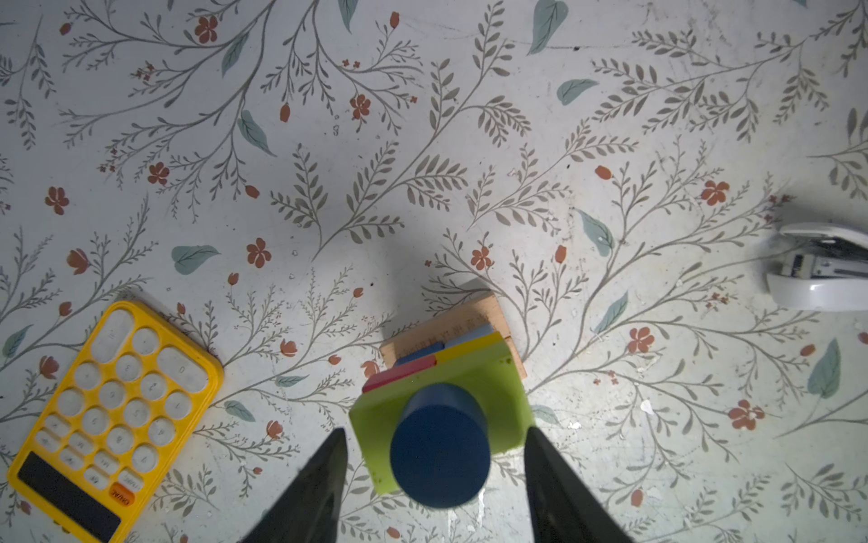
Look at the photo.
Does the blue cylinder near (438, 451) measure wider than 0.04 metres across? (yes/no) no
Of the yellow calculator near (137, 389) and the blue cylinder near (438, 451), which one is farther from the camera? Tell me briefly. The yellow calculator, I'd say.
